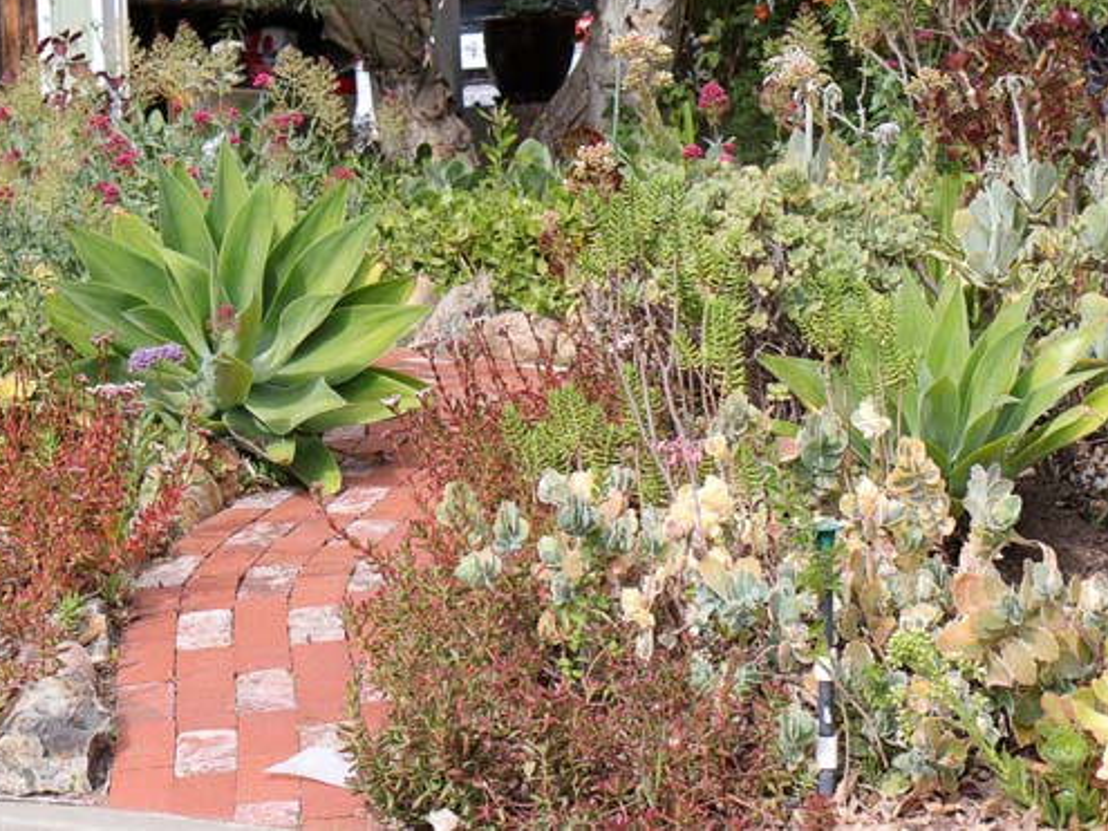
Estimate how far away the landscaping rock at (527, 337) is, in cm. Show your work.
Edge pixels: (477, 331), (576, 344)
Actual size ≈ 37.1 cm
Size in the image = √((576 − 477)² + (344 − 331)²) = 100 px
Focal length ≈ 1970 px
Depth = focal length × actual size / size in the image = 1970 × 37.1 / 100 = 730.9 cm
